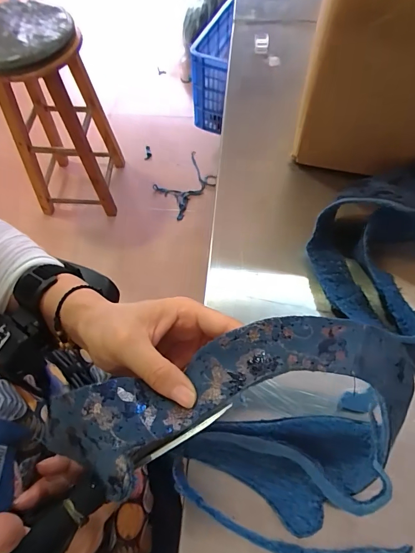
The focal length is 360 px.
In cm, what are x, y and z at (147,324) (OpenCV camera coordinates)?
(-4.0, 3.2, 23.7)

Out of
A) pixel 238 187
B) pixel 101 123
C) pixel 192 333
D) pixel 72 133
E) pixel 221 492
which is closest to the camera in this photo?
pixel 192 333

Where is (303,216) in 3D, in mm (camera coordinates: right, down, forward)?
(157, -99, 610)

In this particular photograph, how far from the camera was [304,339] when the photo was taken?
0.203 m

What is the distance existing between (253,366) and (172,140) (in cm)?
152.4

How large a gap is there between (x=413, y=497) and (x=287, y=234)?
0.413 m

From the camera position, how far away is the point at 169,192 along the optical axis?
1.461 meters

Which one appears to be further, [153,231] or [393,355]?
[153,231]

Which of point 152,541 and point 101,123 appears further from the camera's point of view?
point 101,123

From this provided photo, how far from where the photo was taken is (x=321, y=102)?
331 mm

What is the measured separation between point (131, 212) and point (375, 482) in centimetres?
136.4

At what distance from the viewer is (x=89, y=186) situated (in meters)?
1.570

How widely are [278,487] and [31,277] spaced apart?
0.817 feet

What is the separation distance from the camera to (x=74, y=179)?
5.133 ft

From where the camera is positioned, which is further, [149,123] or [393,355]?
[149,123]

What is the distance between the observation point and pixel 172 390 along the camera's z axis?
213mm

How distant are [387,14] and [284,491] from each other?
12.83 inches

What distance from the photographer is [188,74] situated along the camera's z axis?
189.7 centimetres

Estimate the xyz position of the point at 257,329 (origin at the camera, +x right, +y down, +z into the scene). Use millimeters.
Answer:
(29, 31, 209)

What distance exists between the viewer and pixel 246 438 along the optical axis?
9.58 inches

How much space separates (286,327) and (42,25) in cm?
111.3

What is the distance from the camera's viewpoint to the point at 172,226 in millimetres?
1441

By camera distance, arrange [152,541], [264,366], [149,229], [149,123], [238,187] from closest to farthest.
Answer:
[264,366], [152,541], [238,187], [149,229], [149,123]
